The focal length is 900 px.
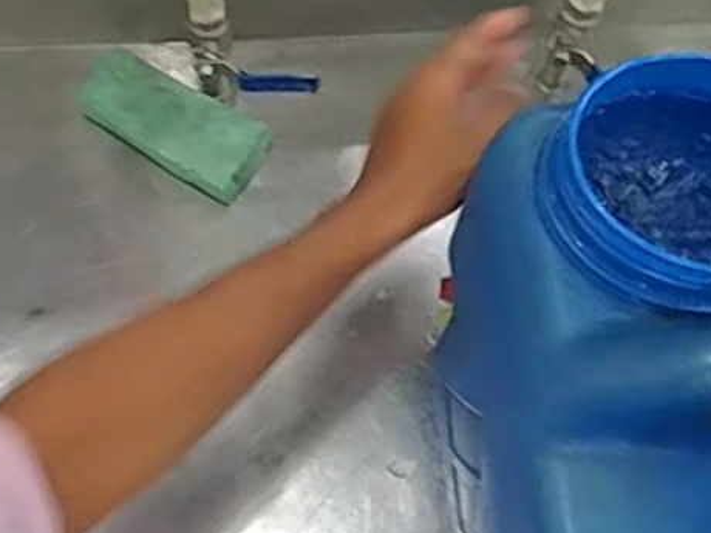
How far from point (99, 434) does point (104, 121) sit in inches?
14.18

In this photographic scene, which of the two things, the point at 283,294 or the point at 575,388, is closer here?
the point at 575,388

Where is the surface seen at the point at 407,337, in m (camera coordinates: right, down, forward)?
(0.036, 0.052, 0.675)

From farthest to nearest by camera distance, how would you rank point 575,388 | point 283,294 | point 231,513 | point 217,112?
point 217,112, point 231,513, point 283,294, point 575,388

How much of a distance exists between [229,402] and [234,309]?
0.048 metres

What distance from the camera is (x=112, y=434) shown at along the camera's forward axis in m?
0.397

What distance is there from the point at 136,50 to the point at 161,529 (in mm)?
384

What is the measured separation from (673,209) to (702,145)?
0.038 meters

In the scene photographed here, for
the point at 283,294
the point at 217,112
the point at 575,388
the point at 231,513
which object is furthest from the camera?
the point at 217,112

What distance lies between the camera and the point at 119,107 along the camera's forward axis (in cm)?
68.4

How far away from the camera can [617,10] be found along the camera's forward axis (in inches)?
31.41

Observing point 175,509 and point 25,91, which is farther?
point 25,91

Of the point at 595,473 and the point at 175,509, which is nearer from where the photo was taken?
the point at 595,473

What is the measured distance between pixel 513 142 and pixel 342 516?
0.263m

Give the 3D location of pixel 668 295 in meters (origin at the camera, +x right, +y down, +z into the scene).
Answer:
(0.128, 0.012, 0.399)

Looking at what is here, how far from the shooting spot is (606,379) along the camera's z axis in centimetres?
37.9

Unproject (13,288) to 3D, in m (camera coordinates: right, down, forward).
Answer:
(-0.248, 0.016, 0.625)

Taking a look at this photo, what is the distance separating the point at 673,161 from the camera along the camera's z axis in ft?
1.464

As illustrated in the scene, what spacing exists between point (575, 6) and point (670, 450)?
1.219ft

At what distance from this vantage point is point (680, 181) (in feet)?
1.451

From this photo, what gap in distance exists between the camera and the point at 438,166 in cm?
49.6

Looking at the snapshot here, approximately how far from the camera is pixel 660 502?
0.384 metres

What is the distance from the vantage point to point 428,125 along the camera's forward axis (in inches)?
19.65
